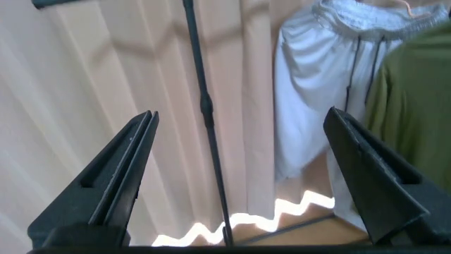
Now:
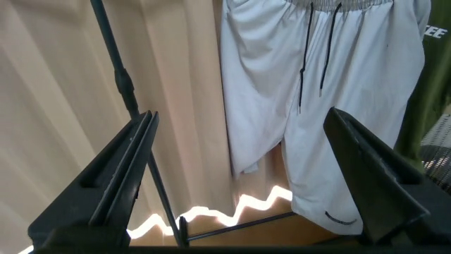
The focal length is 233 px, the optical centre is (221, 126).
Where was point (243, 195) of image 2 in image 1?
[281, 200]
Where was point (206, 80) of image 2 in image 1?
[261, 98]
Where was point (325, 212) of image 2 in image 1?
hidden
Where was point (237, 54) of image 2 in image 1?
[289, 75]
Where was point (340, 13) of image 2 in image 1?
[384, 43]
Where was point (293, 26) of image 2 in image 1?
[341, 52]
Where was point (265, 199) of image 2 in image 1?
[299, 204]
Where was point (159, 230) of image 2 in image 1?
[204, 239]
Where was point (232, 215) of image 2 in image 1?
[272, 219]
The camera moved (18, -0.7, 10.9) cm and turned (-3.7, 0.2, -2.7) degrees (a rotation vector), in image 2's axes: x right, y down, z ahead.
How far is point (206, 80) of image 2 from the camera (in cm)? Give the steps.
Match in image 1: (261, 98)
Lens distortion: small
Without the rotation = (261, 98) rotated by (3.7, -0.2, 2.7) degrees = (262, 85)
Disparity in x = 262 − 206 = 56 px
Pixels from centre = 262 − 221 = 41 px
Depth = (focal length × move right − pixels from centre × move ahead) / disparity = (233 × 18 − 41 × 10.9) / 56 = (4194 − 446.9) / 56 = 3747.1 / 56 = 66.9 cm
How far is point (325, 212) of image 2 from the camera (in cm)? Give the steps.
Match in image 1: hidden, so can't triangulate
Depth ≈ 68.6 cm
